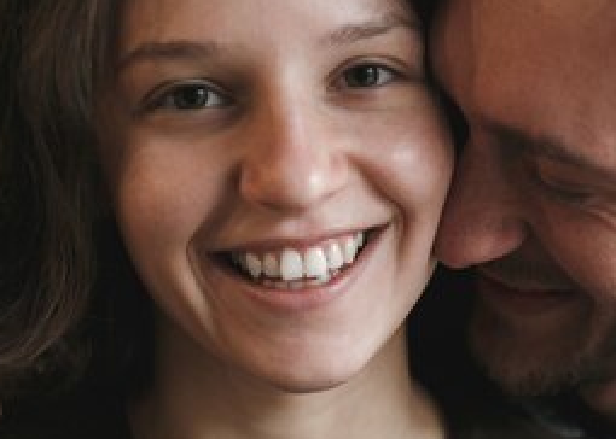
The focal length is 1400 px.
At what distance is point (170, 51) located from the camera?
1076 mm

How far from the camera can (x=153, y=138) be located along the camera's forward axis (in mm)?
1100

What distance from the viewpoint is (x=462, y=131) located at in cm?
121

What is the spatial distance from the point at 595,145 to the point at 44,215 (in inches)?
18.3

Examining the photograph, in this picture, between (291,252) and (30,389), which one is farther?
(30,389)

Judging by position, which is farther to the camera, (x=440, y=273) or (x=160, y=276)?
(x=440, y=273)

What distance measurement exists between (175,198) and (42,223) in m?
0.18

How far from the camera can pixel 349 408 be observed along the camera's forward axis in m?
1.22

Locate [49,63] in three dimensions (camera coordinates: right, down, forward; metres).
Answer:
(-0.20, -0.12, 1.11)

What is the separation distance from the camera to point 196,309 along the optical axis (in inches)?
44.0

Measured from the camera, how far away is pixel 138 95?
1110 millimetres

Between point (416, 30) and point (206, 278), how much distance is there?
263mm

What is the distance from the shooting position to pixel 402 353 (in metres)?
1.26

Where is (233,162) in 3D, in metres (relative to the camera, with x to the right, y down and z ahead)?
(-0.06, -0.04, 1.08)

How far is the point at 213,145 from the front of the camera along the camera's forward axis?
1085 millimetres

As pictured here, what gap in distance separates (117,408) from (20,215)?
0.20m

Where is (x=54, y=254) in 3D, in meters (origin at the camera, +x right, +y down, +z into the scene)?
(-0.21, 0.03, 1.21)

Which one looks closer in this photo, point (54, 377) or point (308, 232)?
point (308, 232)

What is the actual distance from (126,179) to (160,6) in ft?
0.45

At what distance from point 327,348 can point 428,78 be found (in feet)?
0.79

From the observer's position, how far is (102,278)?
1.30m
